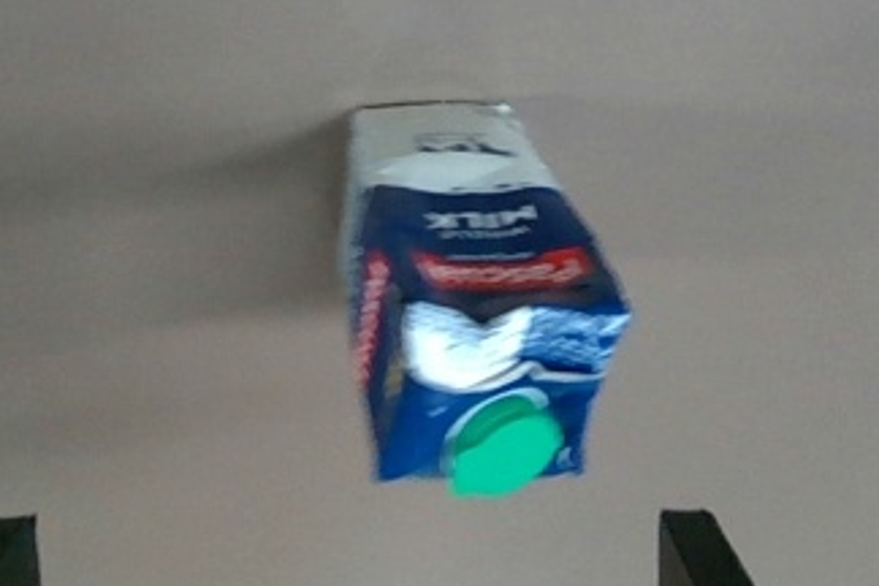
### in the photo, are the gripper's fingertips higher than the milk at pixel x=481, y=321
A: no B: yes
A: no

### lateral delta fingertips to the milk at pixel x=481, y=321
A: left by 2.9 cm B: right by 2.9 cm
B: right by 2.9 cm

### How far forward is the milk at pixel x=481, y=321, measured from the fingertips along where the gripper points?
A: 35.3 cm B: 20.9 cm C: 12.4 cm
C: 12.4 cm

